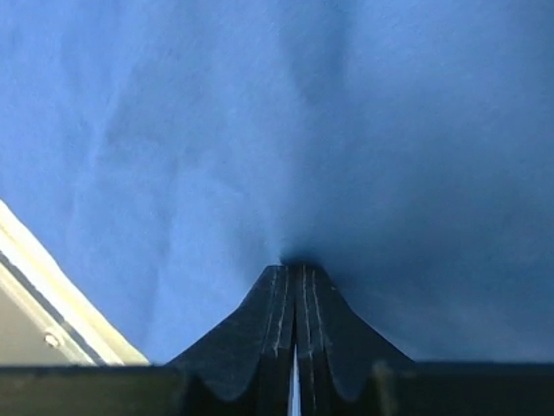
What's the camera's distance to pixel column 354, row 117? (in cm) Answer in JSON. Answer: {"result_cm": 10.9}
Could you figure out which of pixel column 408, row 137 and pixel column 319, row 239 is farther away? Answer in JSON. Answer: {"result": "pixel column 319, row 239"}
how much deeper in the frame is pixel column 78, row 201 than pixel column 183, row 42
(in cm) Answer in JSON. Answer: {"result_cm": 6.6}
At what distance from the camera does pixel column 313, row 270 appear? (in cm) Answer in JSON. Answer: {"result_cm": 13.5}
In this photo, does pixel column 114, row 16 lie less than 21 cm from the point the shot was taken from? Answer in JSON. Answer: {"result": true}
